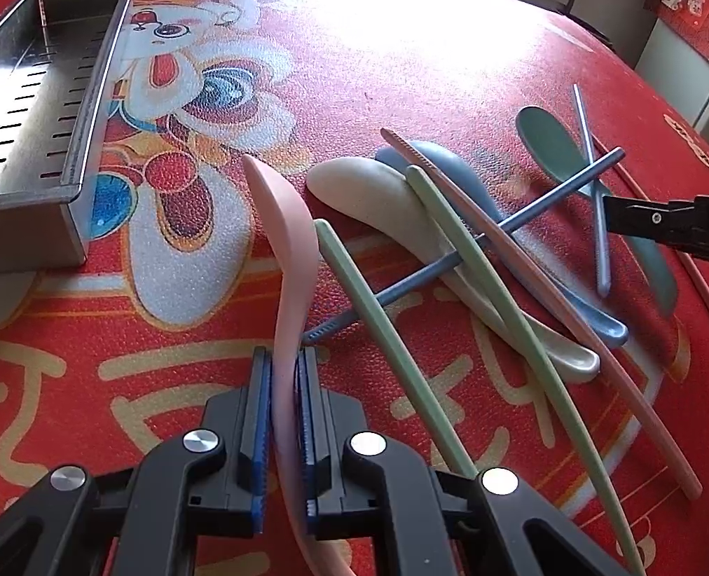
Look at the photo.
I need to know which is nearer the camera, the point at (114, 415) or the pink chopstick at pixel (552, 301).
Answer: point at (114, 415)
Is the point at (177, 382) or is the slotted steel tray at pixel (5, 126) the farther one from the camera?
Answer: slotted steel tray at pixel (5, 126)
Which one's further back, the white spoon at pixel (391, 210) or the pink spoon at pixel (289, 266)?
Answer: white spoon
Looking at this photo, what's the depth of the point at (412, 413) in centimeters? Leave out the unit.
Answer: 13.6
